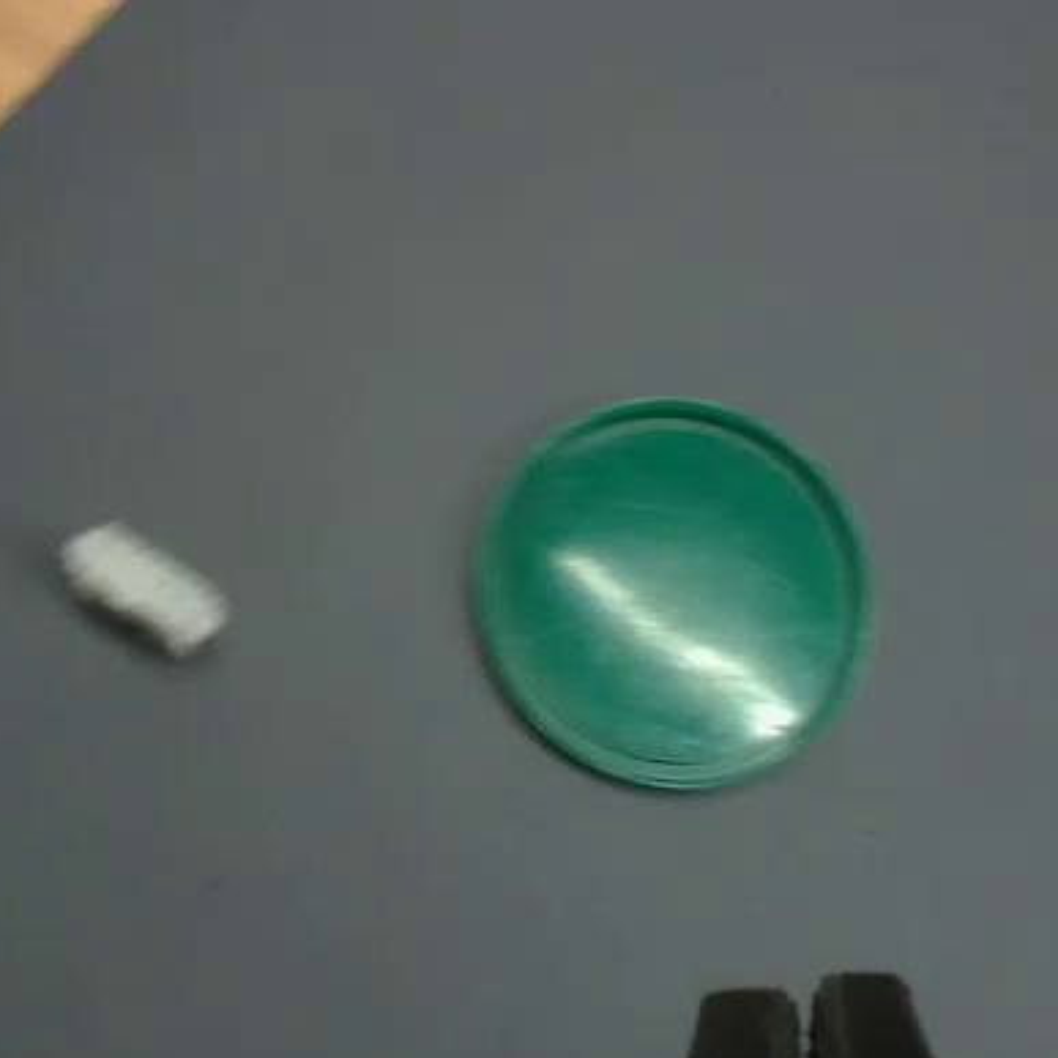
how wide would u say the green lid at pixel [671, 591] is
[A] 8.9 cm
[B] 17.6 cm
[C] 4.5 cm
[A]
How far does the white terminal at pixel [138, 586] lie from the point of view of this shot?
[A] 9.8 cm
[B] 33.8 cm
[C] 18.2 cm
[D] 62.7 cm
[B]
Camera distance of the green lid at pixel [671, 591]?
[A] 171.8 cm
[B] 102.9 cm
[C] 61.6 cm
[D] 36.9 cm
[D]
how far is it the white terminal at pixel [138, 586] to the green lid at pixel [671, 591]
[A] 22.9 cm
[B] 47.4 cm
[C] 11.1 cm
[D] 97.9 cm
[C]
